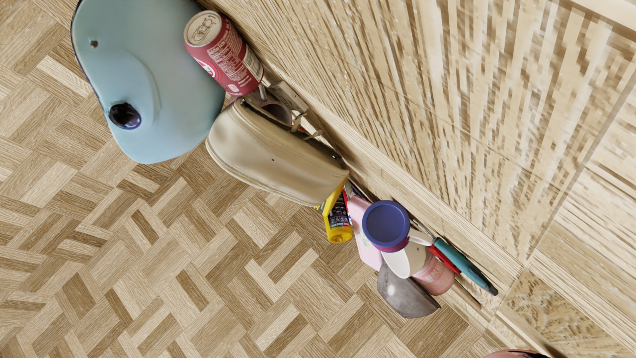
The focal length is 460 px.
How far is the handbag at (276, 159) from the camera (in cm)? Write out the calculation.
Endpoints: (213, 122), (336, 188)
True size ≈ 21.6 cm
Size in the image = √((336 - 213)² + (188 - 122)²) = 140 px
Depth = focal length × true size / size in the image = 460 × 21.6 / 140 = 71.0 cm
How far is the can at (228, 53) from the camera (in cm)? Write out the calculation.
Endpoints: (192, 16), (255, 89)
True size ≈ 12.4 cm
Size in the image = √((255 - 192)² + (89 - 16)²) = 96 px
Depth = focal length × true size / size in the image = 460 × 12.4 / 96 = 59.4 cm
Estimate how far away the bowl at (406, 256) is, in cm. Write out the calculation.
Endpoints: (391, 270), (431, 238)
True size ≈ 9.3 cm
Size in the image = √((431 - 391)² + (270 - 238)²) = 51 px
Depth = focal length × true size / size in the image = 460 × 9.3 / 51 = 83.9 cm
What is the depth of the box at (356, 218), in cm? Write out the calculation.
Endpoints: (354, 186), (372, 268)
True size ≈ 18.0 cm
Size in the image = √((372 - 354)² + (268 - 186)²) = 84 px
Depth = focal length × true size / size in the image = 460 × 18.0 / 84 = 98.6 cm
